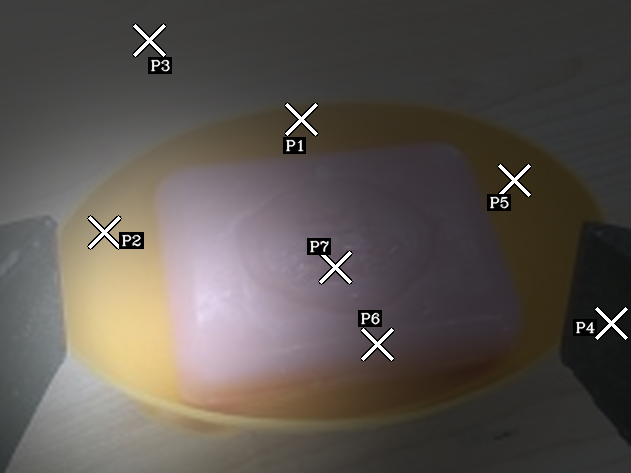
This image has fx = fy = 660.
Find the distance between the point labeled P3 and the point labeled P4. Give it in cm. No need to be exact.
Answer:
About 19 centimeters.
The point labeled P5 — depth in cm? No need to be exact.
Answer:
About 17 centimeters.
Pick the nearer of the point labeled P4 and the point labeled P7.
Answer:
The point labeled P4.
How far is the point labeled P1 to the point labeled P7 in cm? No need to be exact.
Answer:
About 4 centimeters.
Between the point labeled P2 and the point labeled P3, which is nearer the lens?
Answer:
The point labeled P2.
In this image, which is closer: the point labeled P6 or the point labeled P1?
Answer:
The point labeled P6.
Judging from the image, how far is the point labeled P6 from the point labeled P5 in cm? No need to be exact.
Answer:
About 6 centimeters.
